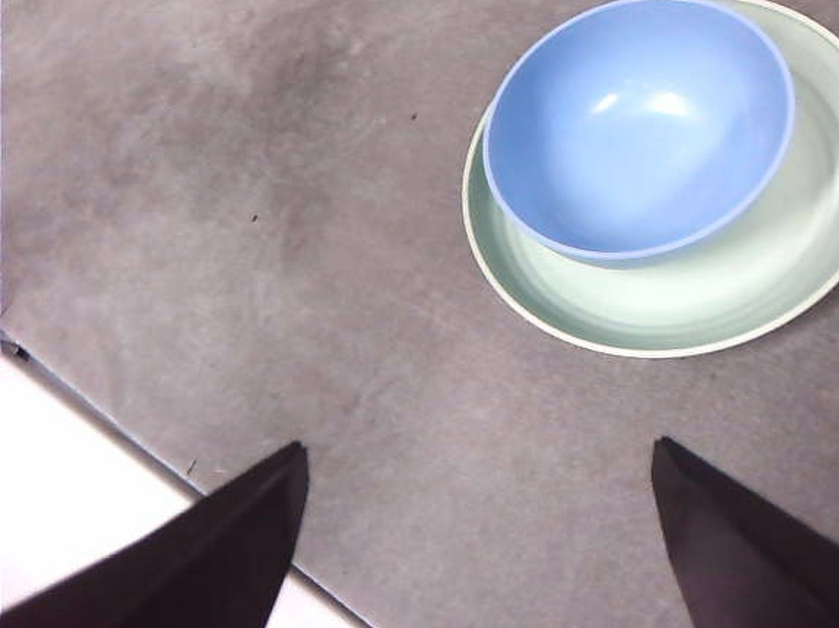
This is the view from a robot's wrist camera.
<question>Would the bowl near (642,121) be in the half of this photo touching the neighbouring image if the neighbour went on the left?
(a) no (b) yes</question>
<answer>(a) no</answer>
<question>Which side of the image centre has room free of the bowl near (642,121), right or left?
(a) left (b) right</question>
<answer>(a) left</answer>
